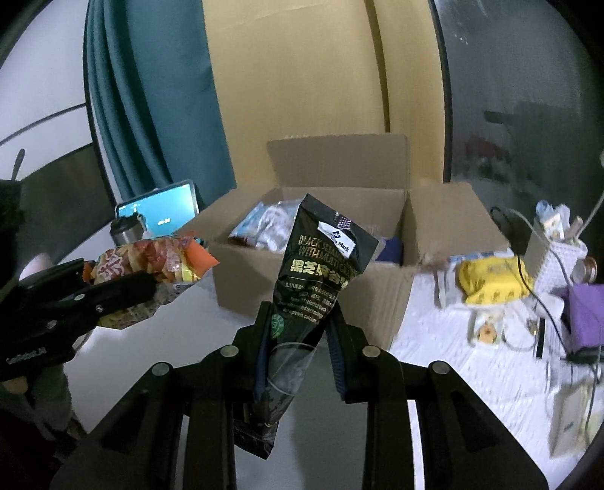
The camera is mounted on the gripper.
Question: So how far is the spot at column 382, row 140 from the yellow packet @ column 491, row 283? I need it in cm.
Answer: 28.3 centimetres.

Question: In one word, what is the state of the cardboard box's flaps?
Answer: Open

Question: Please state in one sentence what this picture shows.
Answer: A black gripper holds a dark snack pouch above a white table, while a second robotic arm on the left grips a colourful packet.

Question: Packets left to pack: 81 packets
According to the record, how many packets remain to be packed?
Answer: There are 81 packets left to pack.

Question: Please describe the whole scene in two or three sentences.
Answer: The scene shows a white work surface with a cardboard box at its centre and two black grippers holding packaged items. On the right are a yellow packet, a white basket, a purple item and assorted cables. Teal and tan curtains, together with a lit screen, are visible in the background.

